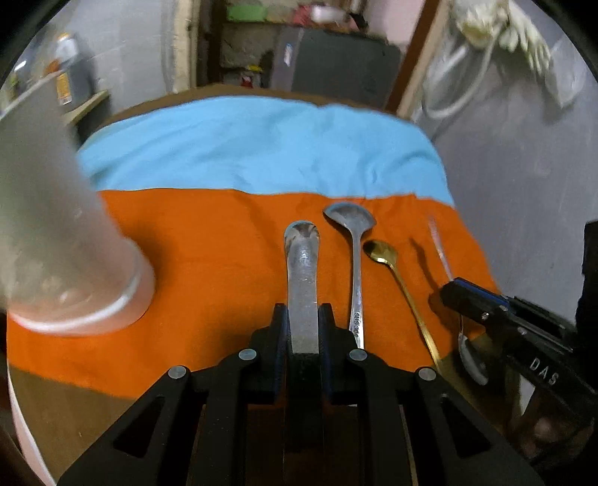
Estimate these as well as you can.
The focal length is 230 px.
how far is the point at (278, 166) from the point at (267, 292) in real life
Measure in millimeters. Format: JSON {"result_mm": 121}
Tell me how far into the scene the point at (168, 147) sits, measured from the camera. Measure in millimeters. Format: JSON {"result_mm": 180}
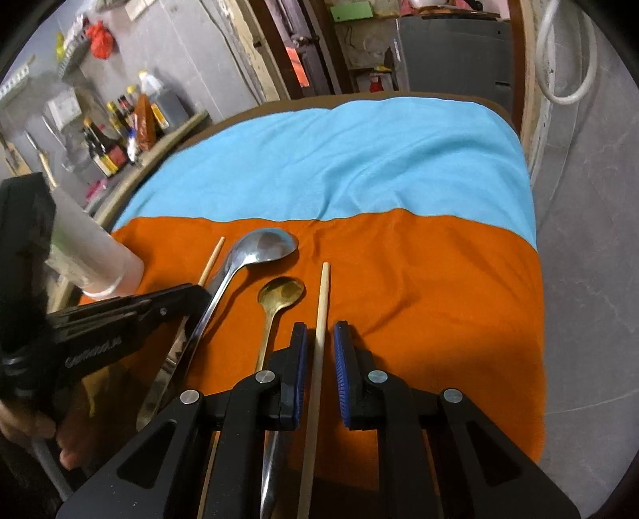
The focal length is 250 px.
how far is the point at (247, 258) from the point at (117, 248) in real life
Measure in millimeters. Format: JSON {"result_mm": 156}
Tell me how far into the scene the point at (247, 258) sits, measured from the camera. Measure in millimeters. Format: JSON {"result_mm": 151}
